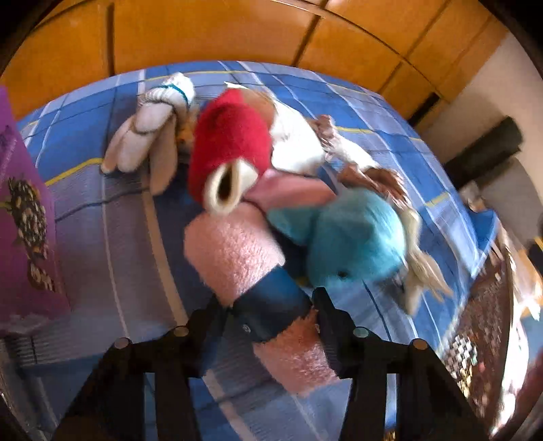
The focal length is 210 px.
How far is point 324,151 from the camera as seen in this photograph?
183 mm

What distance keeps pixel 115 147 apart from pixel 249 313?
16.5cm

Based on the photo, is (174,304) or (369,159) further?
(369,159)

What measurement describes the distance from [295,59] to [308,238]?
17.94 inches

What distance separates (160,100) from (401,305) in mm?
289

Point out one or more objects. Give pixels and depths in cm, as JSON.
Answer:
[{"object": "pink fuzzy roll", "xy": [238, 251], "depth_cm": 10.3}, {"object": "teal plush", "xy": [352, 244], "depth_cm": 10.4}, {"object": "red sock", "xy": [230, 146], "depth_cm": 9.7}]

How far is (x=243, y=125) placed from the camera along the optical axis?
0.331ft

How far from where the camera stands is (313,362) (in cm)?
8.8

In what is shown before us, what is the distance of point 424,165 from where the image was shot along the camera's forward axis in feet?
1.122

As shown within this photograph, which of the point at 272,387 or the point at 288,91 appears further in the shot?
the point at 288,91

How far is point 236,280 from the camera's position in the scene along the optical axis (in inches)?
3.92

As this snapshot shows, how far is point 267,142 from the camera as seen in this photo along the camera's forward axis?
0.113 m

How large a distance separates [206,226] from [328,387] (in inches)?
5.53

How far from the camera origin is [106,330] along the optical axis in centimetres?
9.3

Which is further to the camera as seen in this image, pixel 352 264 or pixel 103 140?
pixel 103 140

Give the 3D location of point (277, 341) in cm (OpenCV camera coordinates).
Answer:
(0.4, 5.1, 9.3)

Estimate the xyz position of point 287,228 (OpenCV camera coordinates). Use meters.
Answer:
(0.010, -0.005, 0.125)

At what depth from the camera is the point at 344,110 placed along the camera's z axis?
29.9 centimetres
